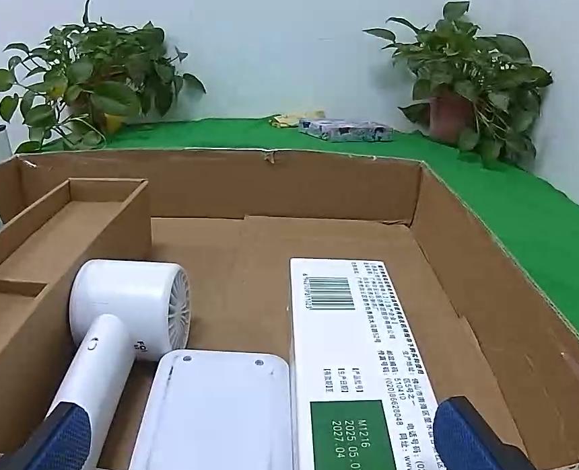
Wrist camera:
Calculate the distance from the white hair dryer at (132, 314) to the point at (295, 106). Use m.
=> 1.02 metres
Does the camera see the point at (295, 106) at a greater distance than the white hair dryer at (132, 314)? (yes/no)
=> yes
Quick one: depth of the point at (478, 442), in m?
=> 0.08 metres
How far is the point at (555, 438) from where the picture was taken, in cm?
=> 17 centimetres
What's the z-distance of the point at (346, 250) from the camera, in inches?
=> 15 inches
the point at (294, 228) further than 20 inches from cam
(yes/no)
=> no
